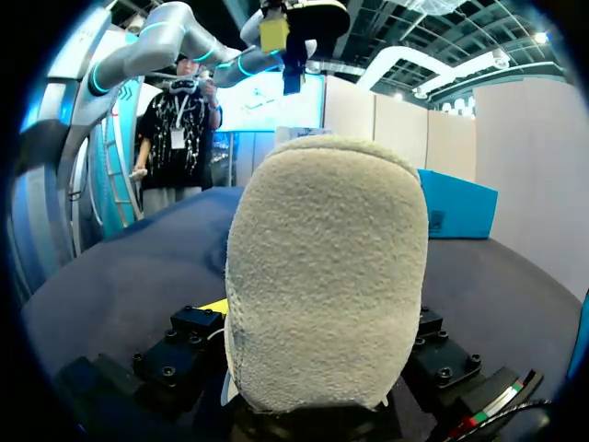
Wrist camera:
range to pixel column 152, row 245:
235mm
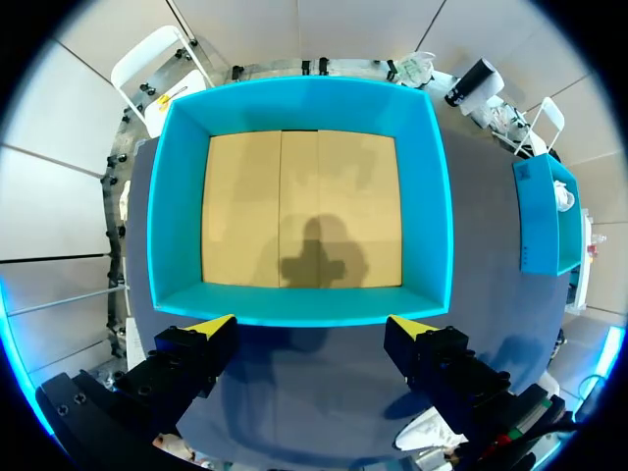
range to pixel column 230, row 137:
336mm
